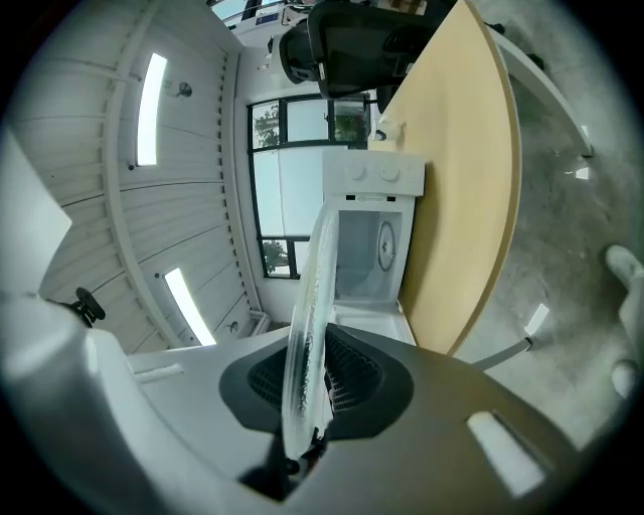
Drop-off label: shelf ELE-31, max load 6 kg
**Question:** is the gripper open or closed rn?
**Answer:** Closed on a clear, thin item

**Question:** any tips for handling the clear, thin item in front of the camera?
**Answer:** Grip the rim gently, move slowly

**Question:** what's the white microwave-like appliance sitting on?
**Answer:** A light wood tabletop

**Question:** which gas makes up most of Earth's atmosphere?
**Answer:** Nitrogen

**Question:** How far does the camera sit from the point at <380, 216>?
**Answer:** 56.6 centimeters

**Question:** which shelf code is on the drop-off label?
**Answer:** The shelf code is ELE-31.

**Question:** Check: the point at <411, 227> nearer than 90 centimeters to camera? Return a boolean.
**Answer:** True

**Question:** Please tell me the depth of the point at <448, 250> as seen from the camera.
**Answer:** 24.8 centimeters

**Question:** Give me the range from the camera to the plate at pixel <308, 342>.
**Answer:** 8.8 centimeters

